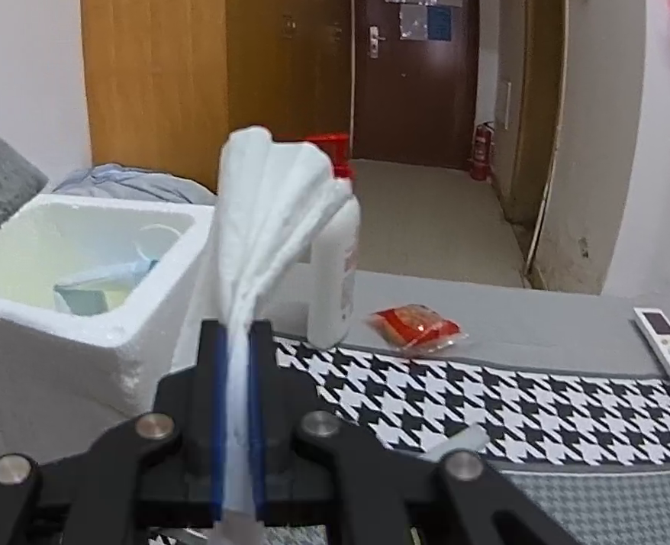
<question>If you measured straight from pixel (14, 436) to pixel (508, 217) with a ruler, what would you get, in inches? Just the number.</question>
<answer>117.0</answer>
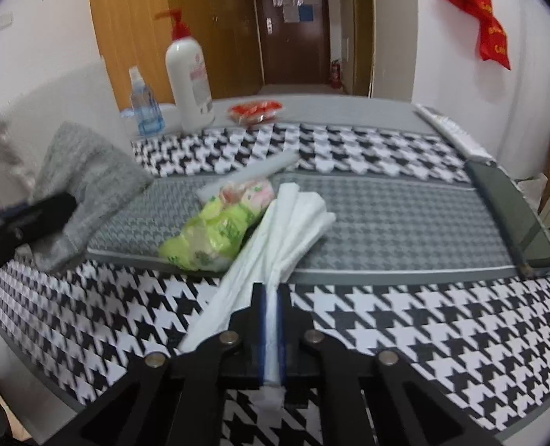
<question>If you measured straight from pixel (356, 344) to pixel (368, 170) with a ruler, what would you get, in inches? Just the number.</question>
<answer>6.8</answer>
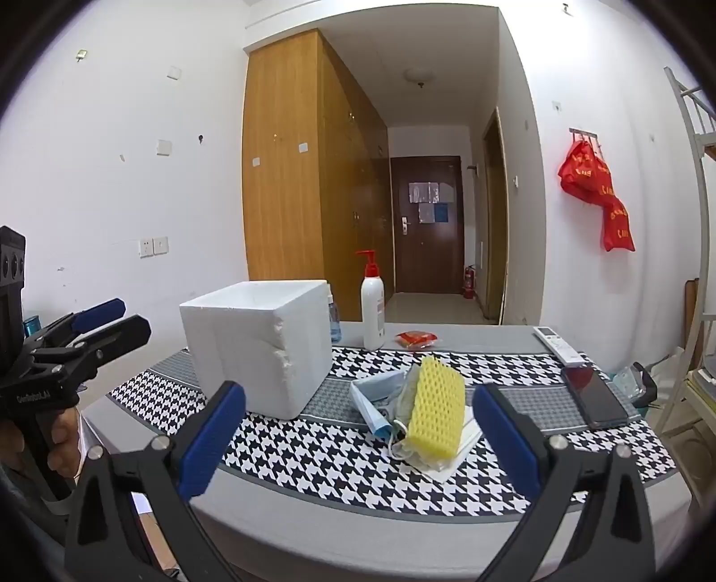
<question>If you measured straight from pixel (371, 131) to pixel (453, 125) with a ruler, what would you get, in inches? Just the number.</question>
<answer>61.1</answer>
